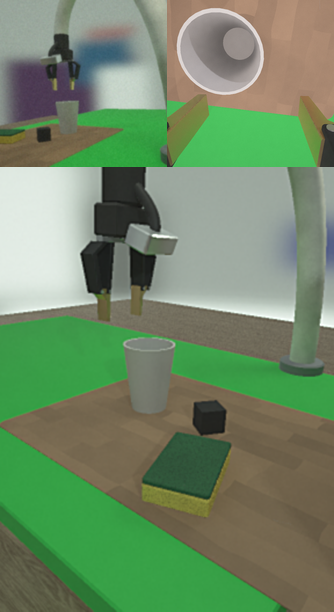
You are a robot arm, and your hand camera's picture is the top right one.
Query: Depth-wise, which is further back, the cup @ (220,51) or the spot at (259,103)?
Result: The spot at (259,103)
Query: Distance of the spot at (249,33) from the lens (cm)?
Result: 21.7 cm
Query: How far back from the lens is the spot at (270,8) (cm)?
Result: 20.5 cm
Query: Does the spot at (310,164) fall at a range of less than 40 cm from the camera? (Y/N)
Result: Y
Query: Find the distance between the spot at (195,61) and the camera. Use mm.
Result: 156 mm
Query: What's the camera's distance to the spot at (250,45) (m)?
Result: 0.223 m
